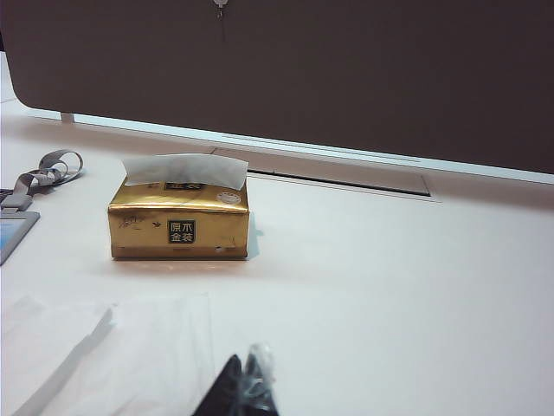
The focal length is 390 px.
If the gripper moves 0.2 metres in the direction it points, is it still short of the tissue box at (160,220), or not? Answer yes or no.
yes
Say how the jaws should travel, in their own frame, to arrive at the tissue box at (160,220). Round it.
left by 0.11 metres; down by 0.13 metres; forward by 0.26 metres
